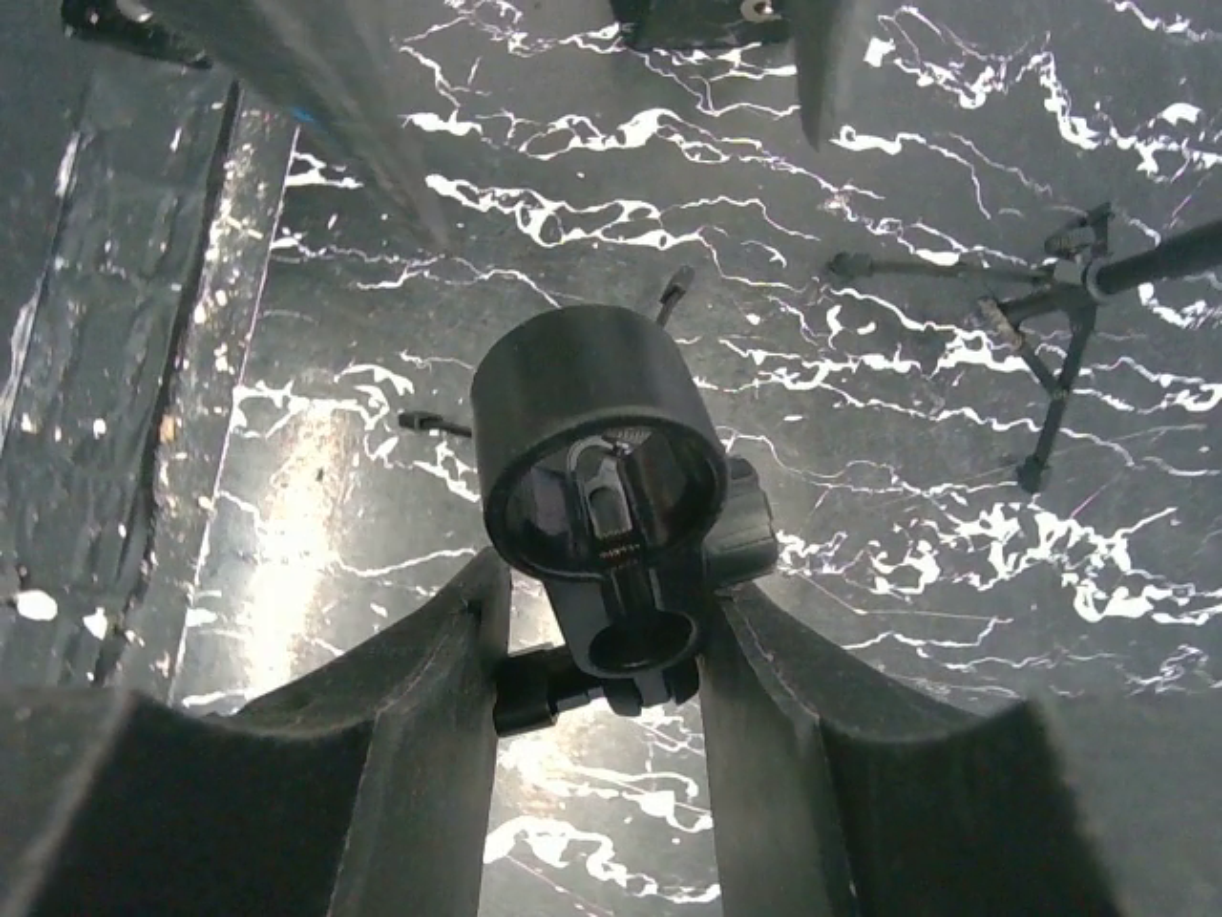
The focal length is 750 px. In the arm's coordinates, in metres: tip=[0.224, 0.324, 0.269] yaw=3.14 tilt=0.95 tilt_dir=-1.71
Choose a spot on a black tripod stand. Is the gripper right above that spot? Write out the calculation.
Black tripod stand: at (1083, 277)
Going straight down, the gripper lands at: (604, 565)
Error right in the picture ≈ 0.260 m
Error up in the picture ≈ 0.123 m
Picture right, in the arm's axes = (cos(yaw), sin(yaw)) = (cos(3.14), sin(3.14)) = (-1.000, 0.002)
Picture up, in the arm's axes = (-sin(yaw), cos(yaw)) = (-0.002, -1.000)
Move = error right × picture right + error up × picture up = 0.260 × (-1.000, 0.002) + 0.123 × (-0.002, -1.000) = (-0.260, -0.122) m
Target = tip + move = (0.224, 0.324) + (-0.260, -0.122) = (-0.036, 0.202) m
Length of the move = √((-0.260)² + (-0.122)²) = 0.287 m
Lined up (within 0.02 m)? 0.287 ≥ 0.02, so no
